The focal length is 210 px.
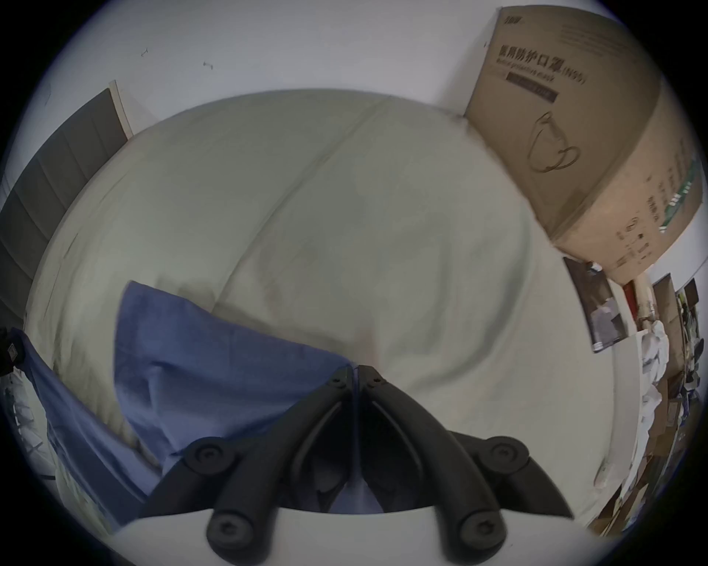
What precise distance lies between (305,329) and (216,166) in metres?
0.27

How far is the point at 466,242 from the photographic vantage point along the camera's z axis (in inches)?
7.65

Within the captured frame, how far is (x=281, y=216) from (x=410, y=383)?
178 millimetres

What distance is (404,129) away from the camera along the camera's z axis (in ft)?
1.05

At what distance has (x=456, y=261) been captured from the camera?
0.18 m

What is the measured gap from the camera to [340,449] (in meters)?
0.07

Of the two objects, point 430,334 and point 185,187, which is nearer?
point 430,334

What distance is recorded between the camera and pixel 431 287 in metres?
0.16

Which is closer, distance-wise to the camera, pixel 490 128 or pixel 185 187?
pixel 185 187

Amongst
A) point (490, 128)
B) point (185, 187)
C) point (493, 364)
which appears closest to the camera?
point (493, 364)

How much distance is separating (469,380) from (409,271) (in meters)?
0.10

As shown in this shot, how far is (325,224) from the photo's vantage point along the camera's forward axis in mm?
184

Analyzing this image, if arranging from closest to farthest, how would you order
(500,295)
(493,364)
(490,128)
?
(493,364)
(500,295)
(490,128)

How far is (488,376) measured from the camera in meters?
0.13

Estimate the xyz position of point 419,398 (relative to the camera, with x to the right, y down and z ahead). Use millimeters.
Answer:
(45, 78, 124)

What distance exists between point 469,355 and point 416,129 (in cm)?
40.9

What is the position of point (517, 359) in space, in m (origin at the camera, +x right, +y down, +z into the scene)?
(0.147, 0.068, 0.142)

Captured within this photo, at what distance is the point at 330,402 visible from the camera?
0.07 metres

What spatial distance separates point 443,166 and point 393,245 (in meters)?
0.19

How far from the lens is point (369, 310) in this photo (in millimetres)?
150

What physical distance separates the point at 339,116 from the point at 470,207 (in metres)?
0.31

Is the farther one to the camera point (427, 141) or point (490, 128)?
point (490, 128)

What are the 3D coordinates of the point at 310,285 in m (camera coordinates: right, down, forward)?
(-0.033, 0.001, 0.155)
